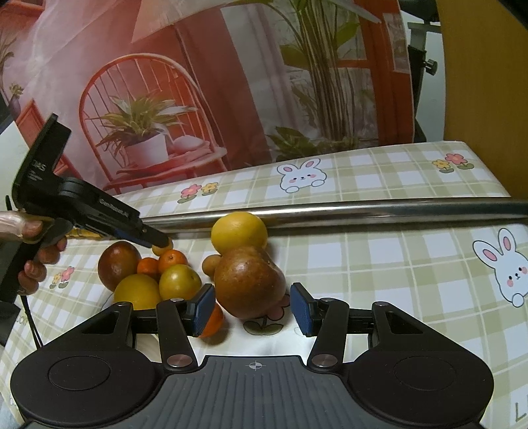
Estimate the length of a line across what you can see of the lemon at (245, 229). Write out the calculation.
Real size ~ 5.9 cm
Opposite edges: (210, 235), (266, 227)
Size in pixels = sqrt((266 - 210)**2 + (235 - 227)**2) = 57 px
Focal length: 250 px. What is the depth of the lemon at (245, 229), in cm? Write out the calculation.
Distance = focal length * real size / size in pixels = 250 * 5.9 / 57 = 25.9 cm
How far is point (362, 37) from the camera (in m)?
0.361
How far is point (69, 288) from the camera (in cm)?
34.4
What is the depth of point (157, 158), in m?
0.647
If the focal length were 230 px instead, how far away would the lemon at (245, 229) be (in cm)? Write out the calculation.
Distance = focal length * real size / size in pixels = 230 * 5.9 / 57 = 23.8 cm
